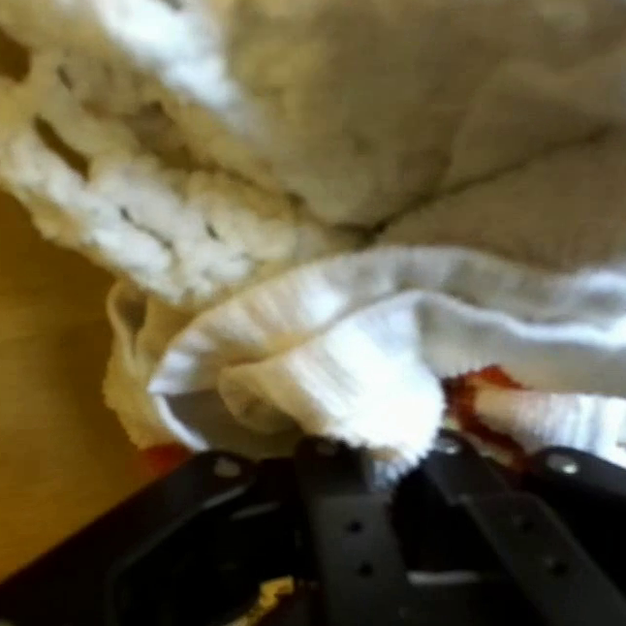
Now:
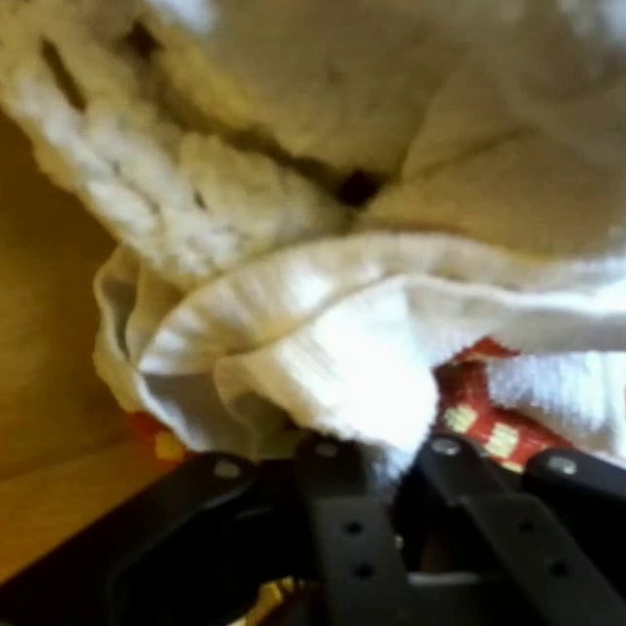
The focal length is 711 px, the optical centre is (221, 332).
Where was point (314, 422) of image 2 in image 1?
moved
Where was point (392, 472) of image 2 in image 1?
moved
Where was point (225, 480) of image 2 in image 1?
on the gripper
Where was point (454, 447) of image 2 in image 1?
on the gripper
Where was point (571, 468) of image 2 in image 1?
on the gripper
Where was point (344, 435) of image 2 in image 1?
moved
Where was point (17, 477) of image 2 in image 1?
out of view
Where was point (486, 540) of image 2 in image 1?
on the gripper
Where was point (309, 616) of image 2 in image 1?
on the gripper
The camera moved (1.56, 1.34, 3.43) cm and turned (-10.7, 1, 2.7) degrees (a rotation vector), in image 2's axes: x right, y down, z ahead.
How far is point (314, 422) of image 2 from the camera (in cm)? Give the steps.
Same point in image 1: it moved, so can't triangulate
Estimated depth: about 12.8 cm
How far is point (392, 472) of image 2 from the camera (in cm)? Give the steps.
Same point in image 1: it moved, so can't triangulate
Estimated depth: about 12.8 cm
